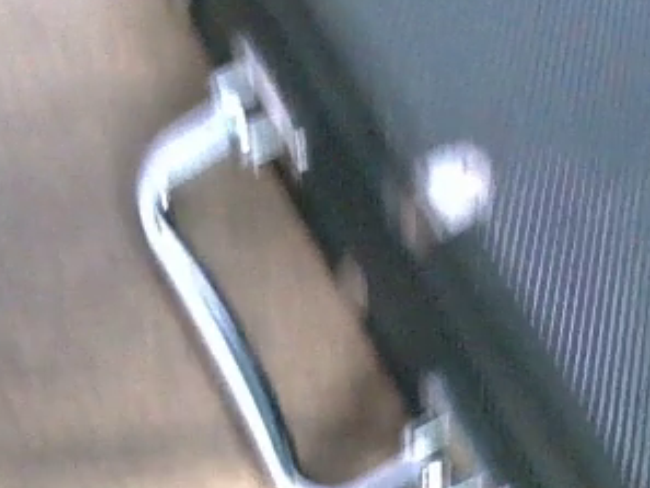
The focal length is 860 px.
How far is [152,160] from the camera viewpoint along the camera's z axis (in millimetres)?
214

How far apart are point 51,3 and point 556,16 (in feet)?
0.442

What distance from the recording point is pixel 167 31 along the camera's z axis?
244 millimetres

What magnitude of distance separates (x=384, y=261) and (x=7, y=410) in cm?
9.2

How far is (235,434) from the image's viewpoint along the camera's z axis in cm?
20.3

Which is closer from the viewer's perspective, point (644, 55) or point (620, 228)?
point (620, 228)

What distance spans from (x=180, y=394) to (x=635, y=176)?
0.115m

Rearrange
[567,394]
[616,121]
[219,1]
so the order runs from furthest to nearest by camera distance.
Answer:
[219,1]
[616,121]
[567,394]

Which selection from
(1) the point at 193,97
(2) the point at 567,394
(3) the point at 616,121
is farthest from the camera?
(1) the point at 193,97

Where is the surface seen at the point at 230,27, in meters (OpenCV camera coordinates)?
(-0.023, -0.053, 0.215)

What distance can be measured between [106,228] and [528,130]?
10.5 centimetres

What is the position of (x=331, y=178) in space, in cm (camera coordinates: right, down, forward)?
(0.1, -1.5, 19.7)

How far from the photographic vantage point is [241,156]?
0.229m

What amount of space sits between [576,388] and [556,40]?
0.264 feet

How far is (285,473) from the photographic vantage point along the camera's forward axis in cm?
19.5

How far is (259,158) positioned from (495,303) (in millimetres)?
78

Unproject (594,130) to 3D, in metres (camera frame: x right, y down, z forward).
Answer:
(0.059, -0.025, 0.188)

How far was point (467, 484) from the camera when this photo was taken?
0.187 metres

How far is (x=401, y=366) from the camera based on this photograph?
20.2 centimetres

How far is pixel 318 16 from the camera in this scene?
18.4 cm

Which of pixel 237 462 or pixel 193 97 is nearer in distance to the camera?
pixel 237 462

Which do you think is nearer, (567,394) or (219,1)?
(567,394)

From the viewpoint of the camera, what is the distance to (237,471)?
200mm
